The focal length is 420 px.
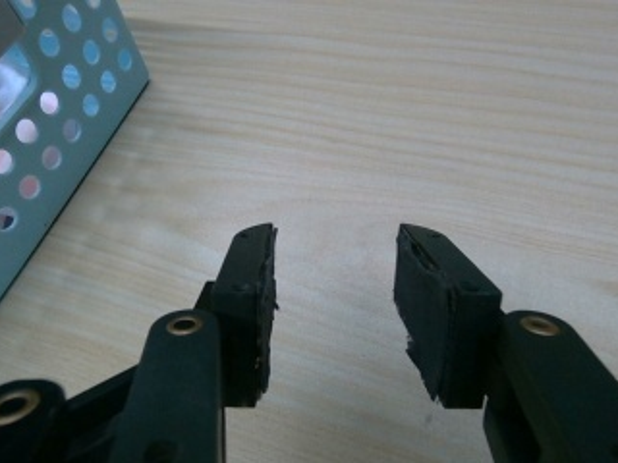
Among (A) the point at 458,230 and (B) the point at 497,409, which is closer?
(B) the point at 497,409

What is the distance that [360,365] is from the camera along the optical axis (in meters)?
0.141

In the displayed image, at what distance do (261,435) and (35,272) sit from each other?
0.114 m

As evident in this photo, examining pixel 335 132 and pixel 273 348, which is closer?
pixel 273 348

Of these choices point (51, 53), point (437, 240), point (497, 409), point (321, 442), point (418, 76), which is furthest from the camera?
point (418, 76)

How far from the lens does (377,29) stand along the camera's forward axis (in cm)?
22.4

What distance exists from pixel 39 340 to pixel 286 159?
0.399 ft

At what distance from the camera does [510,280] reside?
151 mm

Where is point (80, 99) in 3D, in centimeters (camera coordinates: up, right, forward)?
(5.6, -9.7, 17.4)

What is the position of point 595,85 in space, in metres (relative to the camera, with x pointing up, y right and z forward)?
(0.066, 0.129, 0.191)

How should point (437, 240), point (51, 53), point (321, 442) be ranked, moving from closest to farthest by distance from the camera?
point (437, 240)
point (321, 442)
point (51, 53)

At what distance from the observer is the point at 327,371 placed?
0.141 meters

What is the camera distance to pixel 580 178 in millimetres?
169

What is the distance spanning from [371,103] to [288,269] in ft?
0.302

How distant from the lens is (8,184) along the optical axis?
0.151 m

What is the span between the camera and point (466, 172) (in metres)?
0.175

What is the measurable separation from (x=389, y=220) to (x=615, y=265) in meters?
0.080

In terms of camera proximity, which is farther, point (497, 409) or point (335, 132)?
point (335, 132)

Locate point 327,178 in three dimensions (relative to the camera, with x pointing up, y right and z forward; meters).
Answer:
(0.023, 0.008, 0.180)

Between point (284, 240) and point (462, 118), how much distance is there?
9.7 cm

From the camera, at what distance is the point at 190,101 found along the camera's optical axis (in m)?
0.211

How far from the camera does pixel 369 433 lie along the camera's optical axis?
131 millimetres

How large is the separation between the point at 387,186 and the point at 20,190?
0.476 ft
